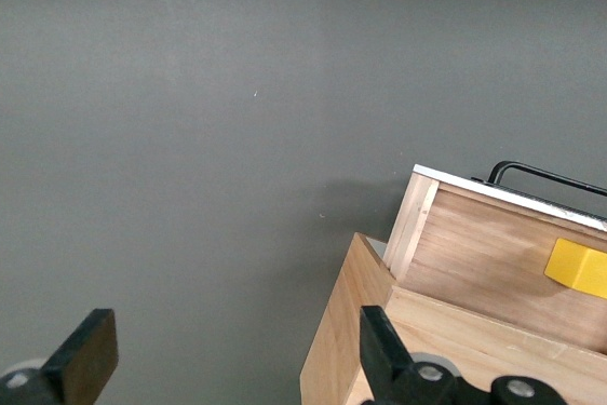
side shift to align with the black bar handle at (x=496, y=174)	right 263 mm
the black bar handle at (x=496, y=174) depth	458 mm
